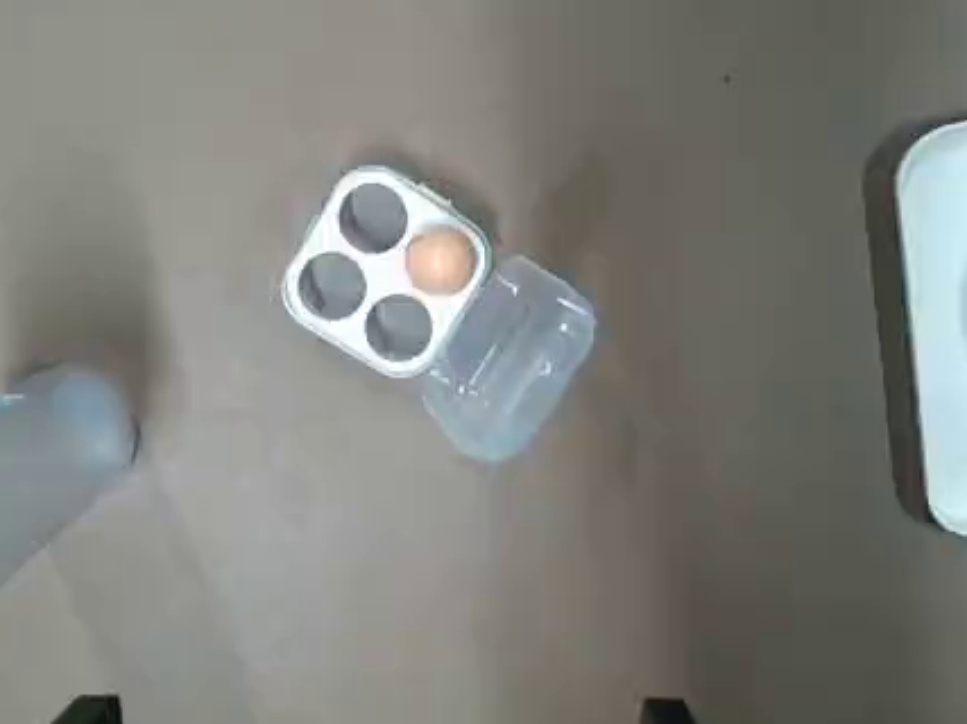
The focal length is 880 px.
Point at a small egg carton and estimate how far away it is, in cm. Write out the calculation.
Position in the image: (347, 288)
Edges: (339, 347), (434, 195)
Size in the image = sqrt((434 - 339)^2 + (347 - 195)^2) = 179 px
Real size: about 10.5 cm
Distance from the camera = focal length * real size / size in the image = 880 * 10.5 / 179 = 51.6 cm
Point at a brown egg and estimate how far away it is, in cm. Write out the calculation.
Position in the image: (442, 254)
Edges: (406, 261), (476, 261)
Size in the image = 476 - 406 = 70 px
Real size: about 4.0 cm
Distance from the camera = focal length * real size / size in the image = 880 * 4.0 / 70 = 50.3 cm
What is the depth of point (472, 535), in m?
0.590
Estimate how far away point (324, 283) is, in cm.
54.3
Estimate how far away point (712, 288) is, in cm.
55.5
